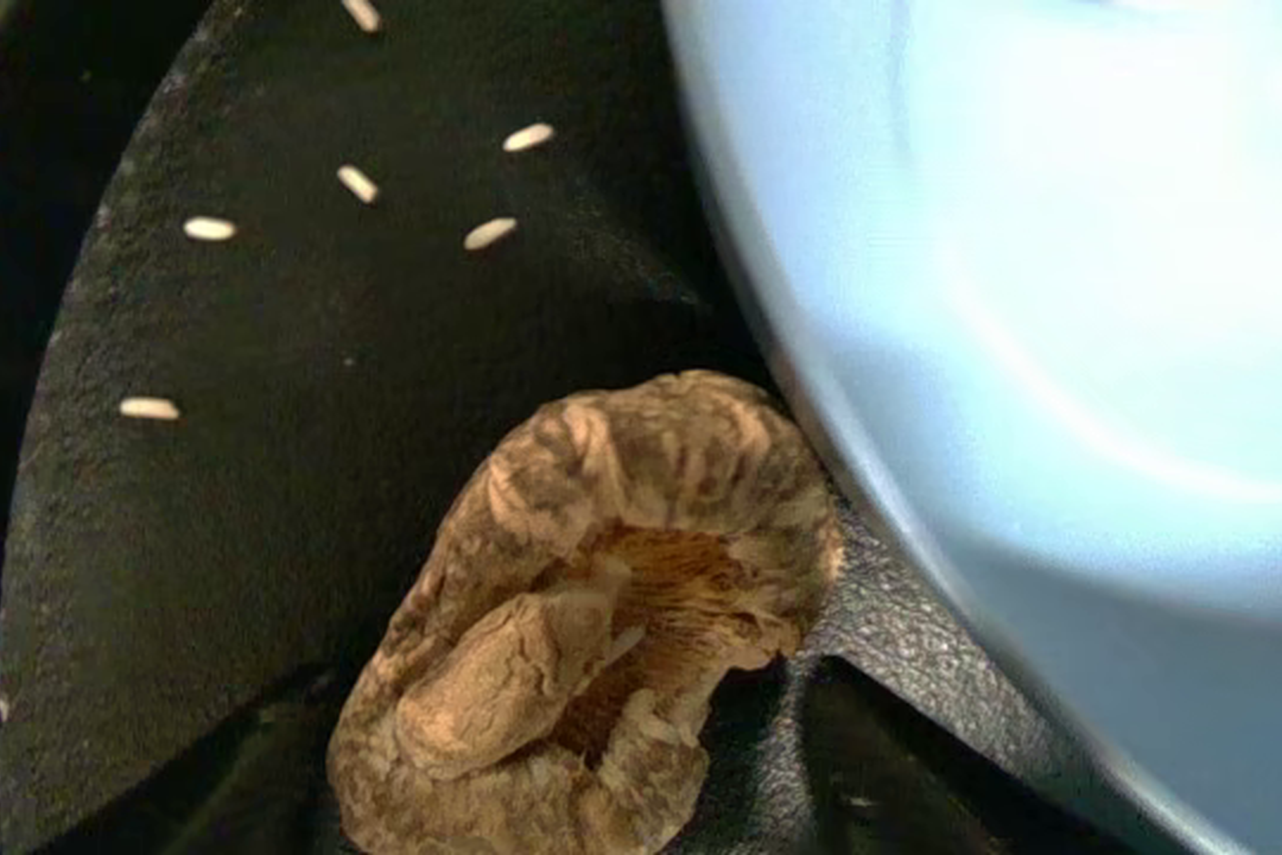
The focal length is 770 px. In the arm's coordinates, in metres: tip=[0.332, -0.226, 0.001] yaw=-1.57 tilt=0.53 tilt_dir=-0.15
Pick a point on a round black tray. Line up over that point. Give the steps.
Round black tray: pixel (283, 497)
Spot straight below the gripper: (566, 702)
Gap right in the image ≈ -0.038 m
Gap up in the image ≈ 0.024 m
Image right, in the arm's axes = (cos(yaw), sin(yaw)) = (cos(-1.57), sin(-1.57)) = (0.001, -1.000)
Image up, in the arm's axes = (-sin(yaw), cos(yaw)) = (1.000, 0.001)
Move = gap right × image right + gap up × image up = -0.038 × (0.001, -1.000) + 0.024 × (1.000, 0.001) = (0.024, 0.038) m
New position = tip + move = (0.332, -0.226) + (0.024, 0.038) = (0.356, -0.188) m
Distance to move = √(0.024² + 0.038²) = 0.045 m
Already lined up (within 0.02 m)? 0.045 ≥ 0.02, so no
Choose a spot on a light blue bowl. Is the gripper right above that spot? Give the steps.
Light blue bowl: pixel (1043, 357)
Spot straight below the gripper: (566, 702)
Gap right in the image ≈ 0.069 m
Gap up in the image ≈ 0.046 m
Image right, in the arm's axes = (cos(yaw), sin(yaw)) = (cos(-1.57), sin(-1.57)) = (0.001, -1.000)
Image up, in the arm's axes = (-sin(yaw), cos(yaw)) = (1.000, 0.001)
Move = gap right × image right + gap up × image up = 0.069 × (0.001, -1.000) + 0.046 × (1.000, 0.001) = (0.046, -0.069) m
New position = tip + move = (0.332, -0.226) + (0.046, -0.069) = (0.378, -0.295) m
Distance to move = √(0.046² + (-0.069)²) = 0.083 m
Lined up (within 0.02 m)? 0.083 ≥ 0.02, so no
